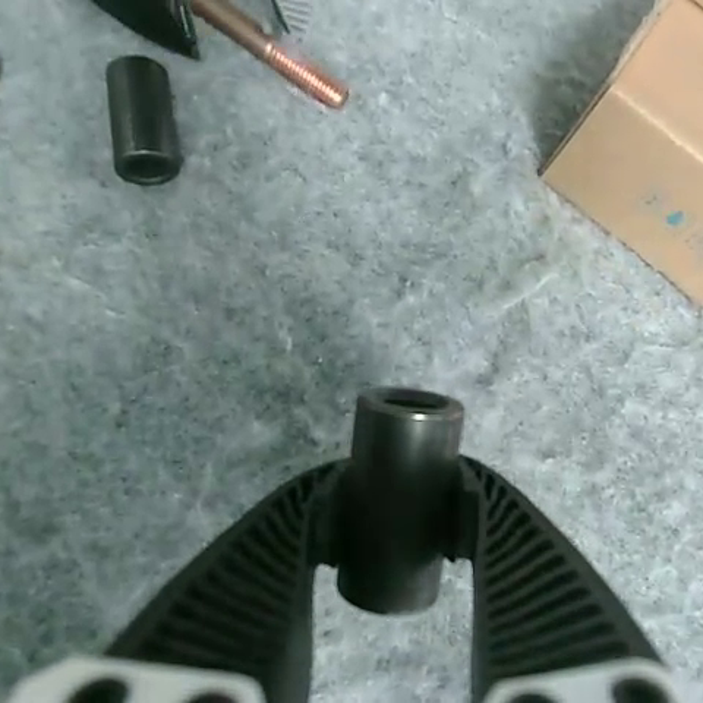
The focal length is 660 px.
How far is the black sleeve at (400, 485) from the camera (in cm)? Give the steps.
True size ≈ 4.0 cm
Edge pixels: (393, 614), (407, 388)
Apparent size = sqrt((407 - 393)^2 + (614 - 388)^2) = 226 px
Distance = focal length * true size / apparent size = 660 * 4.0 / 226 = 11.7 cm
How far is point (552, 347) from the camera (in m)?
0.224
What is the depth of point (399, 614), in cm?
11.6
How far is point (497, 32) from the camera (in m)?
0.270
